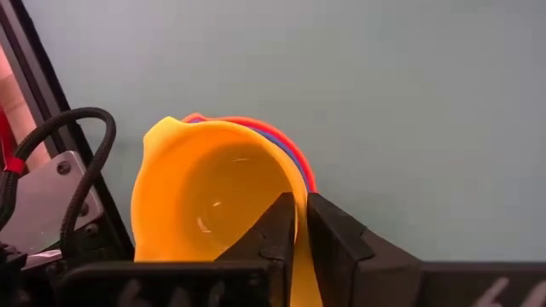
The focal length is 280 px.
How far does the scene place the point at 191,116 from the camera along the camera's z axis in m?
0.182

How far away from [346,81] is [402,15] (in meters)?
0.063

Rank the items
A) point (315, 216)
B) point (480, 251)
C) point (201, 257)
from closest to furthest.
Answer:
point (315, 216) → point (201, 257) → point (480, 251)

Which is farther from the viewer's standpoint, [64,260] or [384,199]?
[384,199]

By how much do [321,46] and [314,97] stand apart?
0.124 feet

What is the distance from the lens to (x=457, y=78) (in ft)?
0.604

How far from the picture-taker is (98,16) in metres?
0.207

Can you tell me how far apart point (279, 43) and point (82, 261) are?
0.589ft

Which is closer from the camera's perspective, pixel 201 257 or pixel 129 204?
pixel 201 257

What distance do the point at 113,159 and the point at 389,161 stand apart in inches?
7.36

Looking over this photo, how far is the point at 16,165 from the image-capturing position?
0.514 feet

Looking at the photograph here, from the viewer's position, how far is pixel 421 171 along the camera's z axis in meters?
0.178

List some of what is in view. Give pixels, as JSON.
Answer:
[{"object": "yellow cup", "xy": [209, 192]}]

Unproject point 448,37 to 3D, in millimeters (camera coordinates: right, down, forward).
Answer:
(119, -82, 189)

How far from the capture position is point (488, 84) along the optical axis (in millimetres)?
182

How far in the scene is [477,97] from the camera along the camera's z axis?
7.15 inches

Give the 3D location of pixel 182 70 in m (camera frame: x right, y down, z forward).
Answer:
(-0.067, -0.062, 0.198)

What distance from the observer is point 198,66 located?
0.198m
